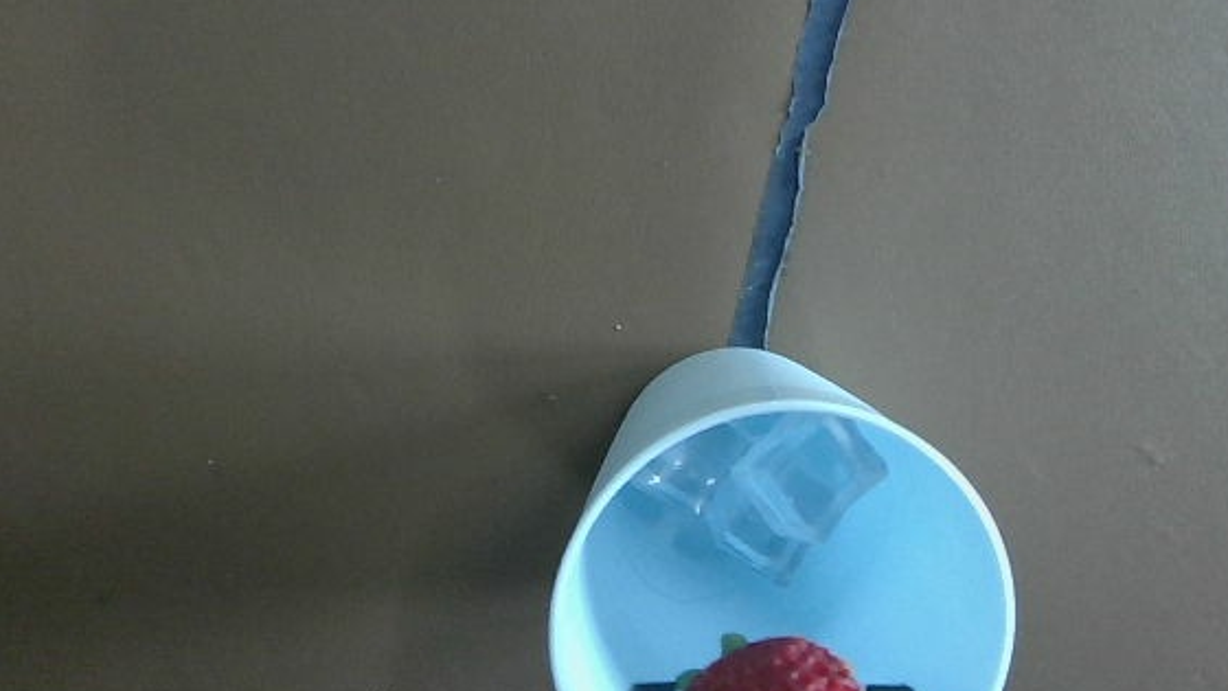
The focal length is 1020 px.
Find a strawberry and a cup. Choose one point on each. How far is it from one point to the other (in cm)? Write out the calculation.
Strawberry: pixel (790, 676), depth ≈ 14.2 cm
Cup: pixel (906, 586), depth ≈ 20.2 cm
Difference in the image plane ≈ 3.0 cm
Depth difference = 20.2 − 14.2 = 6.0 cm
Total distance = √(difference in the image plane² + depth difference²) = √(3.0² + 6.0²) = 6.7 cm
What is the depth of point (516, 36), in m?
0.24
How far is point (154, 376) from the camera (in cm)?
23.9
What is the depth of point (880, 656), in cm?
19.9
